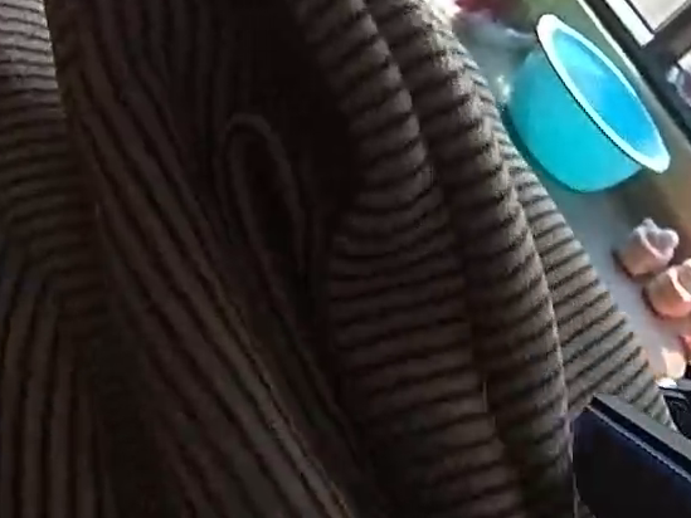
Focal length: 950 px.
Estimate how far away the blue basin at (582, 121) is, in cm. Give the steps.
Actual size ≈ 30.7 cm
Opposite edges: (531, 50), (621, 181)
Size in the image = sqrt((621 - 531)^2 + (181 - 50)^2) = 159 px
Depth = focal length * actual size / size in the image = 950 * 30.7 / 159 = 183.4 cm
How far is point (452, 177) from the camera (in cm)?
11.4
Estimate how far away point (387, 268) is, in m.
0.115
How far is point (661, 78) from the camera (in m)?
1.895
